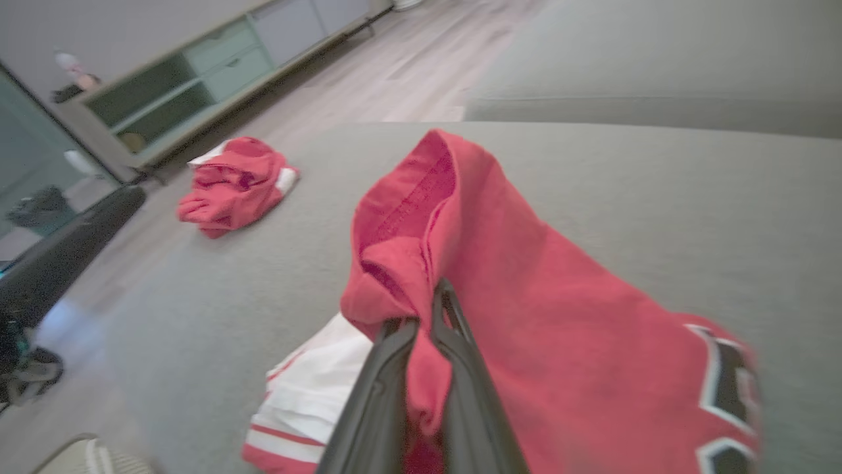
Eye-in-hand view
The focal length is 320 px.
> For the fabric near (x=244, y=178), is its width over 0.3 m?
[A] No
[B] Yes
A
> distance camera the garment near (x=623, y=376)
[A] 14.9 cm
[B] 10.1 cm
A
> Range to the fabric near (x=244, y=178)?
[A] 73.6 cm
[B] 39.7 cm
B
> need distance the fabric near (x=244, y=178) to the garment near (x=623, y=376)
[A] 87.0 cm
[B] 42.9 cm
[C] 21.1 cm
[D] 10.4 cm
B
